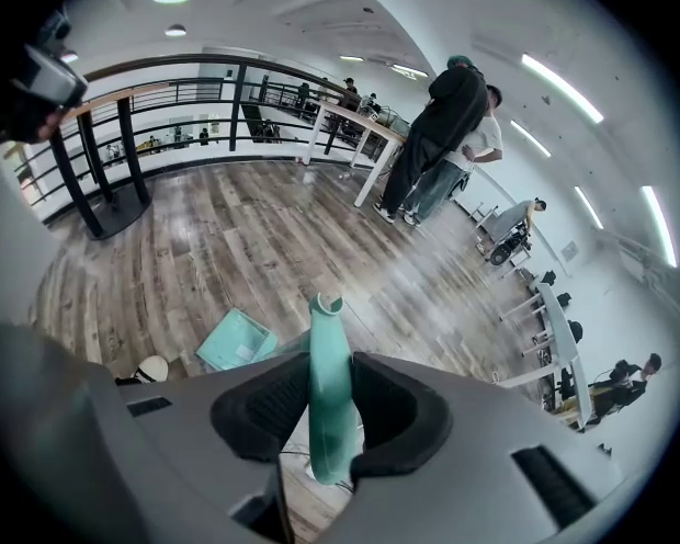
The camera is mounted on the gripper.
Prompt: i need the depth for the point at (363, 259)
A. 116.8 centimeters
B. 185.1 centimeters
C. 293.3 centimeters
Response: A

Prompt: Checking: how far is the point at (409, 344) from my camera right now?
A. 147.1 centimeters
B. 90.9 centimeters
Response: B

Prompt: Between the point at (398, 227) and the point at (399, 137), what's closest to the camera?
A. the point at (398, 227)
B. the point at (399, 137)
Response: B

